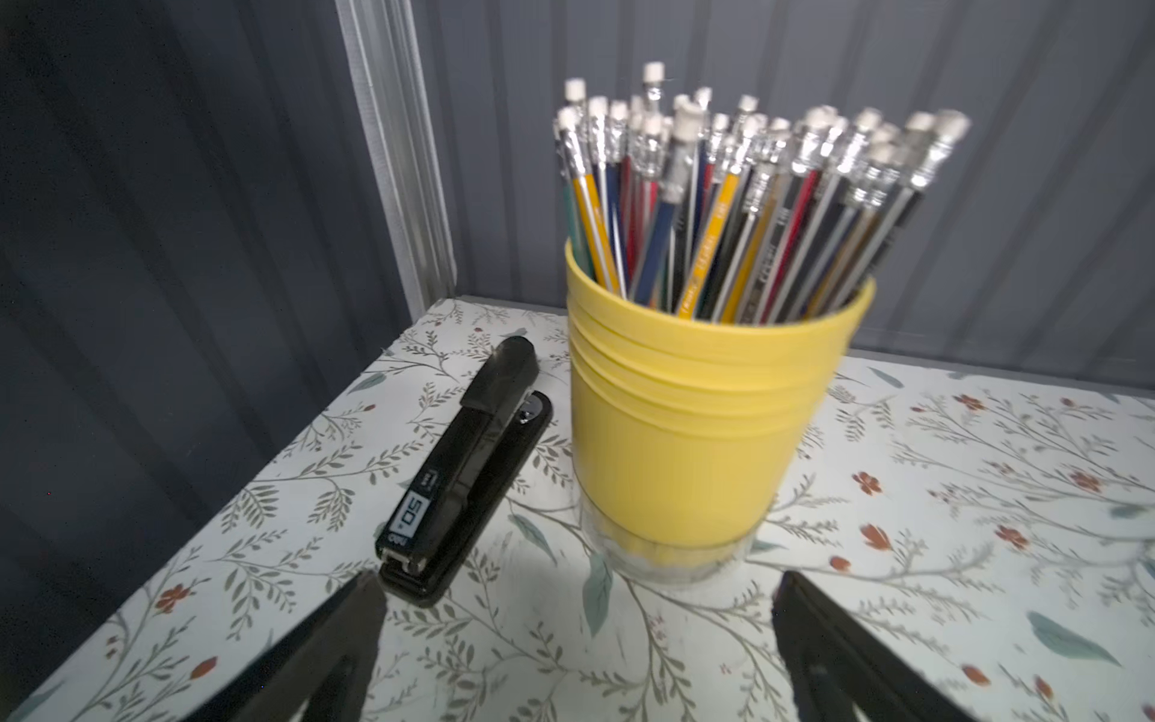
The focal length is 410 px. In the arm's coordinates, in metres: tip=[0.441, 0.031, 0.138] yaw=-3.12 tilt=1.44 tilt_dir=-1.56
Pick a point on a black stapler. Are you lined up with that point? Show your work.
Black stapler: pixel (465, 468)
Going straight down, the gripper lands: below the picture
Offset right in the picture ≈ -0.058 m
Offset up in the picture ≈ 0.101 m
Picture right, in the arm's axes = (cos(yaw), sin(yaw)) = (cos(-3.12), sin(-3.12)) = (-1.000, -0.022)
Picture up, in the arm's axes = (-sin(yaw), cos(yaw)) = (0.022, -1.000)
Move = offset right × picture right + offset up × picture up = -0.058 × (-1.000, -0.022) + 0.101 × (0.022, -1.000) = (0.060, -0.100) m
Goal = tip + move = (0.441, 0.031) + (0.060, -0.100) = (0.501, -0.069) m
Length of the move = √(0.060² + (-0.100)²) = 0.117 m
Lined up (within 0.02 m)? 0.117 ≥ 0.02, so no
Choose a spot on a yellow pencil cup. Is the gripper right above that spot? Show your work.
Yellow pencil cup: pixel (699, 437)
Going straight down, the gripper lands: below the picture
Offset right in the picture ≈ 0.042 m
Offset up in the picture ≈ 0.050 m
Picture right, in the arm's axes = (cos(yaw), sin(yaw)) = (cos(-3.12), sin(-3.12)) = (-1.000, -0.022)
Picture up, in the arm's axes = (-sin(yaw), cos(yaw)) = (0.022, -1.000)
Move = offset right × picture right + offset up × picture up = 0.042 × (-1.000, -0.022) + 0.050 × (0.022, -1.000) = (-0.041, -0.051) m
Goal = tip + move = (0.441, 0.031) + (-0.041, -0.051) = (0.400, -0.020) m
Length of the move = √((-0.041)² + (-0.051)²) = 0.065 m
Lined up (within 0.02 m)? 0.065 ≥ 0.02, so no
